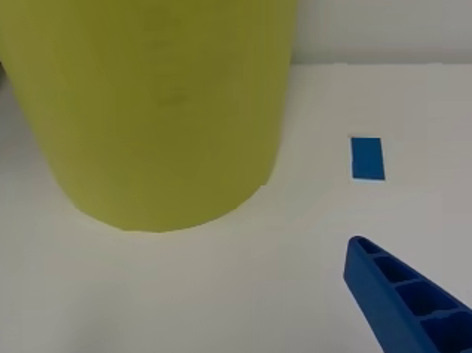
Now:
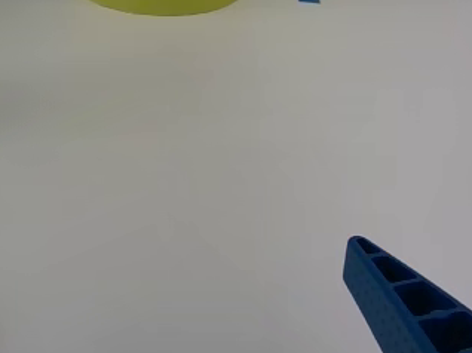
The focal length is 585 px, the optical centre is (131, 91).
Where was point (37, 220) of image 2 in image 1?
out of view
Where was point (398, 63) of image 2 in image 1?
out of view
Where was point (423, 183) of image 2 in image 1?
out of view
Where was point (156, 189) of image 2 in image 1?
out of view
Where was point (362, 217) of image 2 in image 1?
out of view
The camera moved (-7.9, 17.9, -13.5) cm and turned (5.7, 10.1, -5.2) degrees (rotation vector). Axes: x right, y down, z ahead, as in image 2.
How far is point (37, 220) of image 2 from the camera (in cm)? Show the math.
Same point in image 1: out of view, so can't triangulate
Estimated depth ≈ 27.7 cm
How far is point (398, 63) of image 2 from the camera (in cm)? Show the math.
Same point in image 1: out of view, so can't triangulate
Estimated depth ≈ 42.0 cm
